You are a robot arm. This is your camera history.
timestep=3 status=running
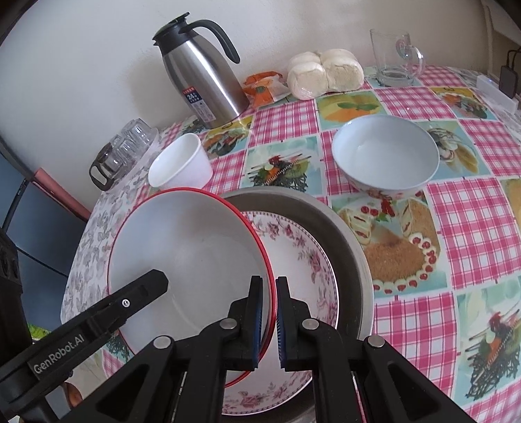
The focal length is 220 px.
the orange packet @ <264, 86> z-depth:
391 mm
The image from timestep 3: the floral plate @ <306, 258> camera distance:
169 mm
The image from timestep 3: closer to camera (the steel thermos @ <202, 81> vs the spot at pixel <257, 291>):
the spot at pixel <257, 291>
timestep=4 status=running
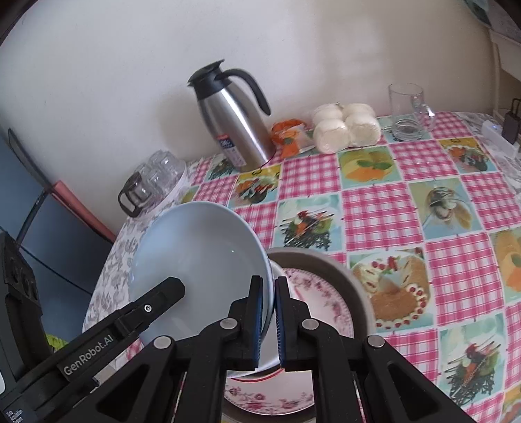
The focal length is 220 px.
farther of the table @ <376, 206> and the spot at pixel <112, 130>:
the spot at pixel <112, 130>
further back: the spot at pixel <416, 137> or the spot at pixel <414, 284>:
the spot at pixel <416, 137>
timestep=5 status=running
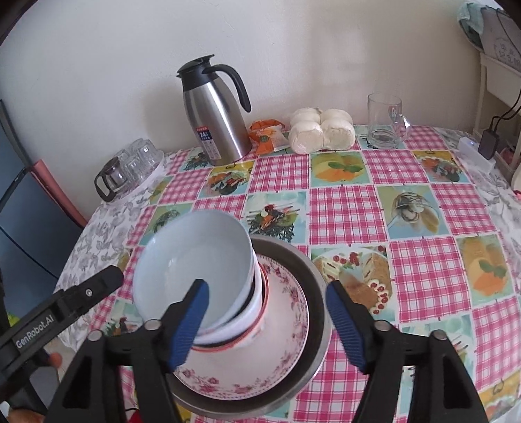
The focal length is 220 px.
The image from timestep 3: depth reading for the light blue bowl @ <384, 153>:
204 mm
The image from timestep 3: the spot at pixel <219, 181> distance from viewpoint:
343 mm
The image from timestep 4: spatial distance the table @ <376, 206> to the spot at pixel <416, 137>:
221 mm
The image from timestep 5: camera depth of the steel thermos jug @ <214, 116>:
448 mm
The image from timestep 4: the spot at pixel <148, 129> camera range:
672 mm
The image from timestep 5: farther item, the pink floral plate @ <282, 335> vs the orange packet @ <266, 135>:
the orange packet
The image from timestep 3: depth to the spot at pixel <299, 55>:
361 mm
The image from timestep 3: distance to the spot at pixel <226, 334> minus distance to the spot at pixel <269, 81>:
-330 mm
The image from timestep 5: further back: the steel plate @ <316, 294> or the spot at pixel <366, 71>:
the spot at pixel <366, 71>
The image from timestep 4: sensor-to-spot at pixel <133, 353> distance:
312 mm
